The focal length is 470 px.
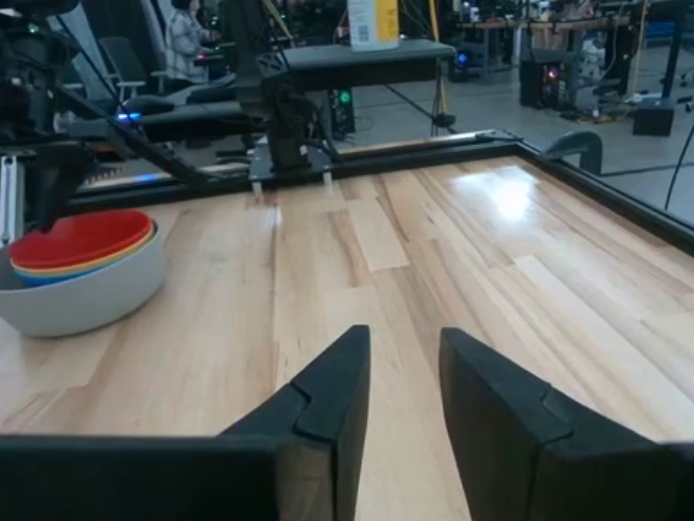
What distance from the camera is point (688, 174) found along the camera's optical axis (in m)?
2.584

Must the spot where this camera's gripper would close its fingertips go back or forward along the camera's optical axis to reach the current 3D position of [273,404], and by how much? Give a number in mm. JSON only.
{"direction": "back", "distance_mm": 40}

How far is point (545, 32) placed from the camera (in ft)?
12.708

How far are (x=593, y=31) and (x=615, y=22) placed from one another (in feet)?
0.628

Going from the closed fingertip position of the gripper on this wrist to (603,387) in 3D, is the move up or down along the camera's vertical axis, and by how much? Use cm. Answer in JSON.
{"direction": "down", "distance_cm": 6.8}

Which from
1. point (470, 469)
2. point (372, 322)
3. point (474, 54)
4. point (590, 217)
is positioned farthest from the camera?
point (474, 54)

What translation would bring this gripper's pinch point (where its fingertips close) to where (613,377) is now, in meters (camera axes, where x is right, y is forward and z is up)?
(0.172, 0.210, -0.063)

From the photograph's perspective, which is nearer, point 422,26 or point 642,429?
point 642,429

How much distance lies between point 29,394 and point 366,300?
271 mm

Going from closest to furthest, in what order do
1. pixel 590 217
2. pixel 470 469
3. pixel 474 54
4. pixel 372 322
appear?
1. pixel 470 469
2. pixel 372 322
3. pixel 590 217
4. pixel 474 54

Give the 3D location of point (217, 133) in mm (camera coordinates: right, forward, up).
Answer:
(-294, 1087, 289)

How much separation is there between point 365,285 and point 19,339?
311 mm

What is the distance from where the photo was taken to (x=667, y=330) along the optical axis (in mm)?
346

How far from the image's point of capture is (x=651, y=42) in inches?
148.49

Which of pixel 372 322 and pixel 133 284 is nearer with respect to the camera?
pixel 372 322

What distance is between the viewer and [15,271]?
0.457 m

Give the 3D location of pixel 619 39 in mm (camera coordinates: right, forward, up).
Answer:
(2225, 3682, 1797)

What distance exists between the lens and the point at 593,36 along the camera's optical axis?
3.774m

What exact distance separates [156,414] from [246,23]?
1.649 ft

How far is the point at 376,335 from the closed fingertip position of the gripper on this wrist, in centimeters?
27.5

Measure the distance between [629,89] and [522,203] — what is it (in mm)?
4063

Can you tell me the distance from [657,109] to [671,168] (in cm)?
87.7

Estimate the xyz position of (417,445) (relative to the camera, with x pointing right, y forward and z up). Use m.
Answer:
(0.044, 0.288, -0.115)

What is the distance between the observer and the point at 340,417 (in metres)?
0.065

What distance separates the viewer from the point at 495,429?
70 mm

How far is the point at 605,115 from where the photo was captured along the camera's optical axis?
3.674 metres
